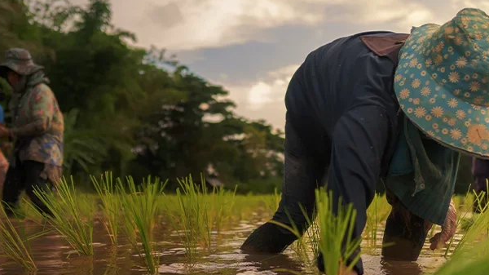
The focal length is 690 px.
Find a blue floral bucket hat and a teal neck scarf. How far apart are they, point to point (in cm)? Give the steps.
Blue floral bucket hat: pixel (460, 83), depth ≈ 154.8 cm
Teal neck scarf: pixel (423, 175), depth ≈ 181.0 cm
Gap across the image ≈ 18.1 cm
Depth gap = 181.0 - 154.8 = 26.2 cm
Straight-line distance = √(gap across the image² + depth gap²) = √(18.1² + 26.2²) = 31.8 cm
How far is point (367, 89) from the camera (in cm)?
162.3
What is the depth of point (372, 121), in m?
1.580
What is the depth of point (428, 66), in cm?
157.7
